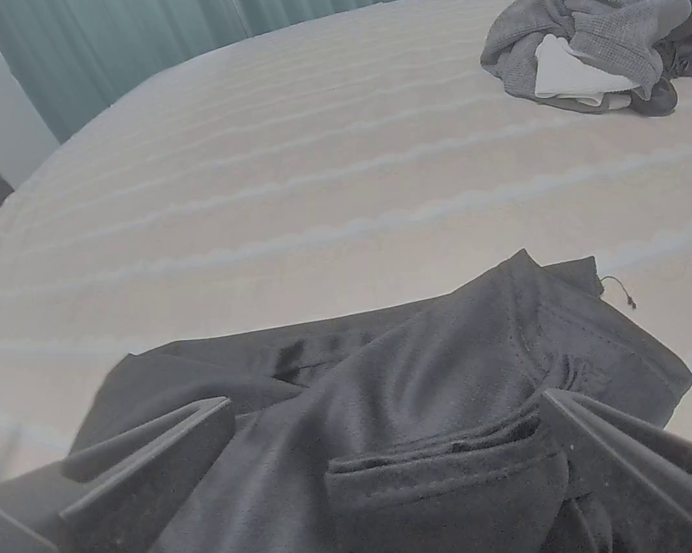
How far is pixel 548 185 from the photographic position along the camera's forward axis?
0.681ft

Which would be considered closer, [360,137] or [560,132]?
[560,132]

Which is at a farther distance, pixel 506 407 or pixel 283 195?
pixel 283 195

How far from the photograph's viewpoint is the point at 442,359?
0.456 feet

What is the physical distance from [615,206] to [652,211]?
0.03m

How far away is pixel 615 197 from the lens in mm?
183

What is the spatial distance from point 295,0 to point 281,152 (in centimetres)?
133.6

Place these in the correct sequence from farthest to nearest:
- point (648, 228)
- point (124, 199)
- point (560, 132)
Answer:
point (124, 199) → point (560, 132) → point (648, 228)

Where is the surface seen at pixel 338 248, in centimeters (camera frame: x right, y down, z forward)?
(-0.5, -1.9, 23.0)

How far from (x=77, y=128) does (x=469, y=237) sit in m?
2.57

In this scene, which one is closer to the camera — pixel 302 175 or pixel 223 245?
pixel 223 245

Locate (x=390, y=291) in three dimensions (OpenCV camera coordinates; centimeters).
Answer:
(2.6, 0.9, 19.6)

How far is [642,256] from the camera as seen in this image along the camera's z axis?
15.4cm

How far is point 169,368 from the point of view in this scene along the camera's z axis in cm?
17.9

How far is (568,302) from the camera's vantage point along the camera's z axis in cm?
13.6

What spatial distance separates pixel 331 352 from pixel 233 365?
56mm

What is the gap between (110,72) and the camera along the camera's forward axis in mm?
1462

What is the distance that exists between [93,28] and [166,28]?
0.47m

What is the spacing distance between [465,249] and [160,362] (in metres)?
0.19

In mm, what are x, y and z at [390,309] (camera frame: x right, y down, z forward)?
(24, 19, 184)

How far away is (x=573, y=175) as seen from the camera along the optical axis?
0.21 meters

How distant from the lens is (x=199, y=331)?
21.8 centimetres

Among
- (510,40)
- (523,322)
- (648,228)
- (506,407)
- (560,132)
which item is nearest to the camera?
(506,407)
